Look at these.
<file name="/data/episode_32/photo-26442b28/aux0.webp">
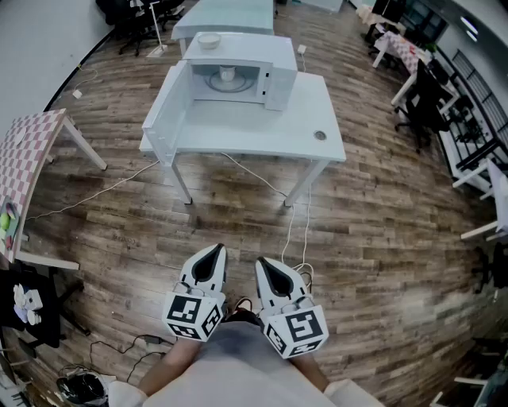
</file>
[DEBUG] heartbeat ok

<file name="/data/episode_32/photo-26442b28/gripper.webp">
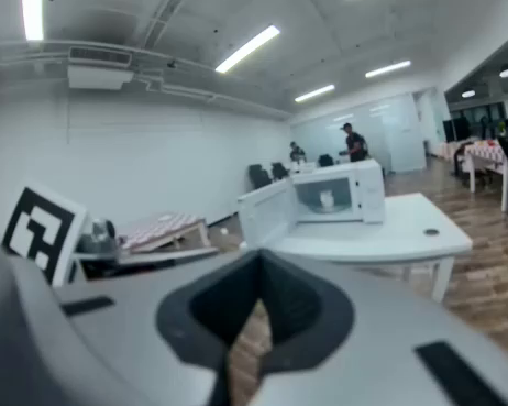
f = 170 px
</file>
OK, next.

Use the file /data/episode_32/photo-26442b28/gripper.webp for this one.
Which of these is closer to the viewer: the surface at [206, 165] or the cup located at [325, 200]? cup located at [325, 200]
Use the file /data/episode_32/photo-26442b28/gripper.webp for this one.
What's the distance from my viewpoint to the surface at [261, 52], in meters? 2.90
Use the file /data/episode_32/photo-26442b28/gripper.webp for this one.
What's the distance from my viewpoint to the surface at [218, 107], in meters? 3.72
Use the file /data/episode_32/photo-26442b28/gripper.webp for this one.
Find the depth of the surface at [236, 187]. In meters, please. 4.06
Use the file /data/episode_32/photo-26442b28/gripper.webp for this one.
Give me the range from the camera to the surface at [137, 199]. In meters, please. 2.51
